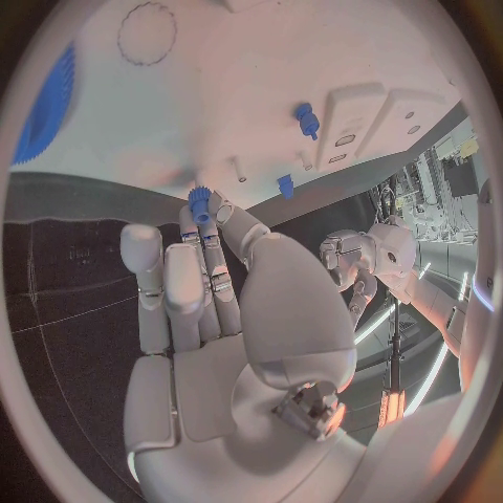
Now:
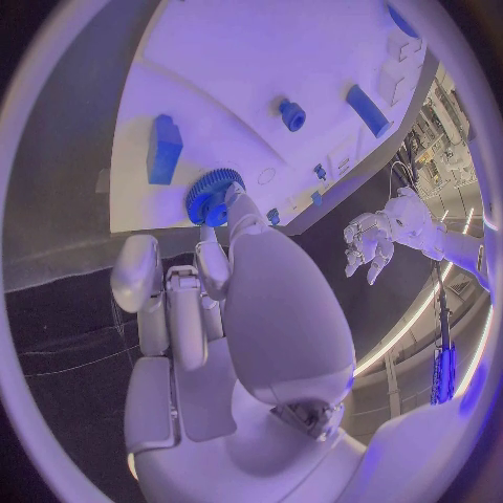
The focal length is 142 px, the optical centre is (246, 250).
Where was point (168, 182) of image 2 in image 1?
moved
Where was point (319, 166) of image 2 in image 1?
[308, 108]
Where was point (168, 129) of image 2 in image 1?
moved
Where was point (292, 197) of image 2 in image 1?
[245, 161]
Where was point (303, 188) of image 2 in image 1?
[268, 149]
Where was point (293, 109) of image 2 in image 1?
moved
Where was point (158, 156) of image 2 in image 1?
moved
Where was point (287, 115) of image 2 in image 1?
moved
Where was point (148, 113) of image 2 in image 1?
moved
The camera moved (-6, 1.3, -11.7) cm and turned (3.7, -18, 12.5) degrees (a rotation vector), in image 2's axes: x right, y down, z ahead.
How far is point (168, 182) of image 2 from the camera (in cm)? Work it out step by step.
Same point in image 1: it moved, so can't triangulate
Depth by eye: about 6.7 cm
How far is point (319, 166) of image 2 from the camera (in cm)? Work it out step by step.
Same point in image 1: (308, 108)
Lens distortion: too large to triangulate
Depth by eye: about 18.7 cm
